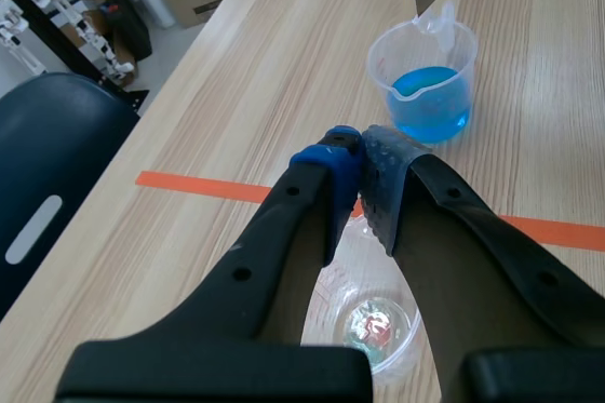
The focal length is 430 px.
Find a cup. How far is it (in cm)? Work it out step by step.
Location: (420, 63)
Endpoints: (406, 22), (459, 131)
Size in pixels = sqrt((459 - 406)**2 + (131 - 22)**2) = 121 px
Actual size ~ 11.2 cm
Distance = focal length * actual size / size in pixels = 430 * 11.2 / 121 = 39.8 cm
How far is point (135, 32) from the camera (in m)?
2.189
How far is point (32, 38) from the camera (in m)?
1.666
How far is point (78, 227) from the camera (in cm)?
49.2
